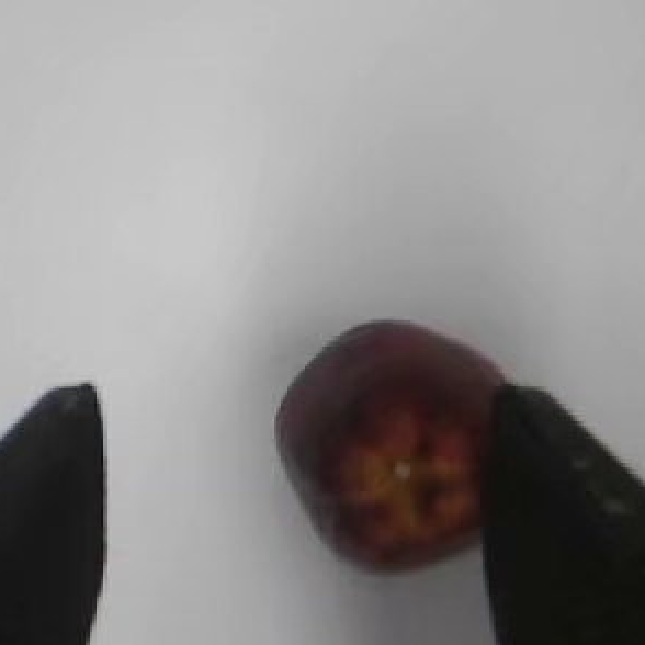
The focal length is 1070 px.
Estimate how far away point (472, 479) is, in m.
0.28
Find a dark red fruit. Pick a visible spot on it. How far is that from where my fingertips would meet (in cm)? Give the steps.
Where the fingertips would meet: pixel (296, 471), depth ≈ 12.0 cm
Dark red fruit: pixel (385, 417), depth ≈ 28.6 cm
Ahead = object depth − fingertip depth = 28.6 − 12.0 = 16.6 cm
Right of the fingertips ≈ 2.7 cm
Down from the fingertips ≈ 3.1 cm
Distance = √(ahead² + right² + down²) = √(16.6² + 2.7² + 3.1²) = 17.1 cm
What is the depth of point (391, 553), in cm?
28.9
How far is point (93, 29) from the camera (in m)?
0.38
